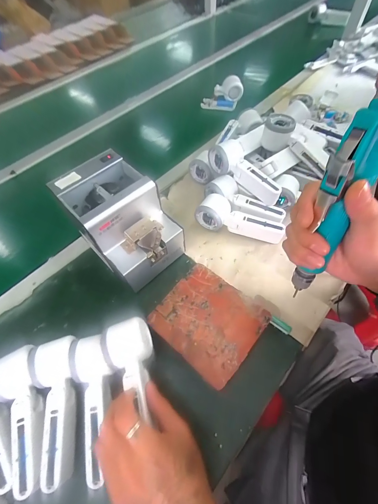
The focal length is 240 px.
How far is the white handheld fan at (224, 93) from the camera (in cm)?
75.9
